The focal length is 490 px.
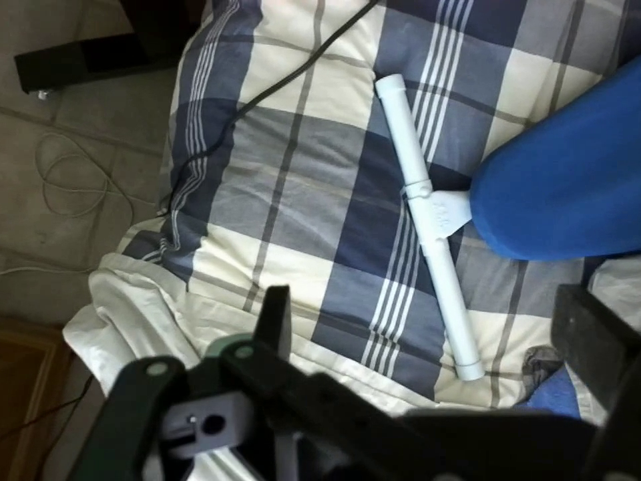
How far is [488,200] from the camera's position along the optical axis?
0.53 metres

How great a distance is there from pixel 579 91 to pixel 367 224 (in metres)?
0.32

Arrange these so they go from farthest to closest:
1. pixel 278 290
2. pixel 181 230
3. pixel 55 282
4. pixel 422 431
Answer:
pixel 55 282 → pixel 181 230 → pixel 278 290 → pixel 422 431

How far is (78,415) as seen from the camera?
1.14m

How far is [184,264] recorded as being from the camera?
0.56 metres

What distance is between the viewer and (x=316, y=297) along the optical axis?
0.54 meters

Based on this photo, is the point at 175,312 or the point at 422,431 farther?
the point at 175,312

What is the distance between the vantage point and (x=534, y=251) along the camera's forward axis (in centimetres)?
54.0

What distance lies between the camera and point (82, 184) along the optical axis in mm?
1170

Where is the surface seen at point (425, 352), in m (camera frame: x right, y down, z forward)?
(0.121, 0.129, 0.559)

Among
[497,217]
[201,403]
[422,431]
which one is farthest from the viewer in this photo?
[497,217]

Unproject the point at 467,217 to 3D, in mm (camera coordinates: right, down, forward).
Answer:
(170, -27, 563)

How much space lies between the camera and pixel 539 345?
581mm

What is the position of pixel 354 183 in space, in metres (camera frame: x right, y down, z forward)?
(0.038, -0.064, 0.548)

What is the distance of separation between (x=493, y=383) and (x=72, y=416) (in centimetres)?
98.2

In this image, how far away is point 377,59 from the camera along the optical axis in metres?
0.56

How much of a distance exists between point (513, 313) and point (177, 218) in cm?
42.1

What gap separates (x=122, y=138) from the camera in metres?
1.18

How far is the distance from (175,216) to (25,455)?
756mm

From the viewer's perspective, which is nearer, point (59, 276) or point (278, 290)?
point (278, 290)

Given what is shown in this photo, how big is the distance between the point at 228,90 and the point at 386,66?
19.1cm

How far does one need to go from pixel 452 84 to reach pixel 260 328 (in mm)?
514
